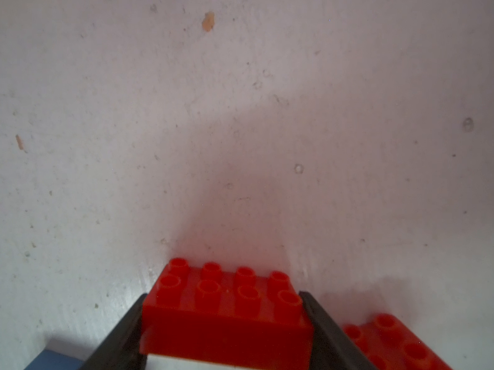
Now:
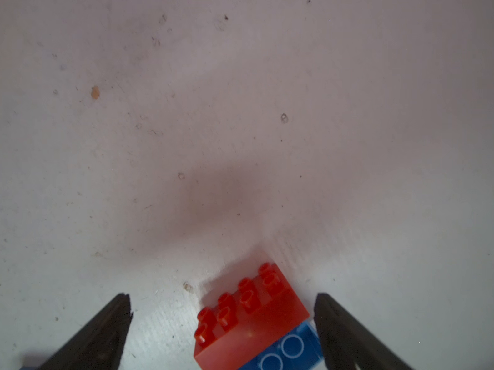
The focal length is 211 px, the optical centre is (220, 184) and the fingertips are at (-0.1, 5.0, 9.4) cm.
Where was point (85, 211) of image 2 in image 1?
[159, 182]
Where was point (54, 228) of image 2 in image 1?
[115, 194]
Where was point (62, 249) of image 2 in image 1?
[120, 223]
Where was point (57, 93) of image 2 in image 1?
[156, 10]
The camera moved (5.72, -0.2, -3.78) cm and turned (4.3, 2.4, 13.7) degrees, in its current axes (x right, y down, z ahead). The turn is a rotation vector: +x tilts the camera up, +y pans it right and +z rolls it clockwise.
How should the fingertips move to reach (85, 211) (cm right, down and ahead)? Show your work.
In image 1: (159, 182)
Lens distortion: small
Without the rotation = (159, 182) rotated by (-4.3, -2.4, -13.7) degrees = (152, 214)
Shift in x = 152 - 85 = 67 px
Pixels from centre = 152 - 220 = -68 px
Depth = (focal length * move right - pixels from centre * move ahead) / shift = (211 * 5.72 - (-68) * (-3.78)) / 67 = (1206.92 - 257.04) / 67 = 949.88 / 67 = 14.2 cm
Right of the camera = (x - centre x) * depth / focal length = (85 - 220) * 14.2 / 211 = -9.1 cm
Down from the camera = (y - centre y) * depth / focal length = (211 - 184) * 14.2 / 211 = 1.8 cm
From the fingertips = (right, down, depth) - fingertips = (-9.1, 1.8, 14.2) - (-0.1, 5.0, 9.4) = (-9.0, -3.2, 4.8) cm
Between the fingers? no
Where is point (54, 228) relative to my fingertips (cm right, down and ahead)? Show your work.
In image 1: (115, 194)
Lens distortion: small
Without the rotation = (115, 194) rotated by (-4.3, -2.4, -13.7) degrees = (110, 237)
Shift in x = 110 - 54 = 56 px
Pixels from centre = 110 - 220 = -110 px
Depth = (focal length * move right - pixels from centre * move ahead) / shift = (211 * 5.72 - (-110) * (-3.78)) / 56 = (1206.92 - 415.8) / 56 = 791.12 / 56 = 14.1 cm
Right of the camera: about -11.1 cm
Down from the camera: about 2.8 cm
From the fingertips = (right, down, depth) - fingertips = (-11.1, 2.8, 14.1) - (-0.1, 5.0, 9.4) = (-11.0, -2.2, 4.7) cm
Between the fingers? no
